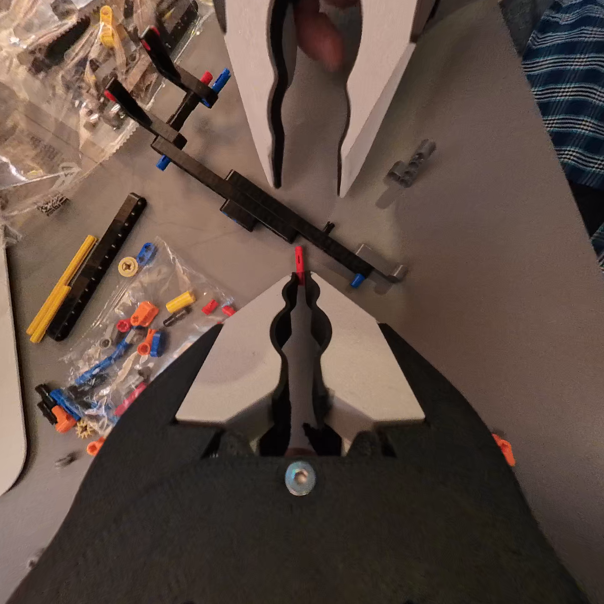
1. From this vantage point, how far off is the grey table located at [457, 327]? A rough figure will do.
around 15 centimetres
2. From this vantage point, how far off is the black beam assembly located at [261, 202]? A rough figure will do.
around 15 centimetres
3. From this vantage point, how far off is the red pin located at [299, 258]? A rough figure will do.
around 15 centimetres
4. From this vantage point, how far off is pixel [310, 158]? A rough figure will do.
around 16 centimetres
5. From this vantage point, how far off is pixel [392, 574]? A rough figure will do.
around 4 centimetres
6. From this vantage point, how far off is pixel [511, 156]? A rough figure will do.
around 16 centimetres
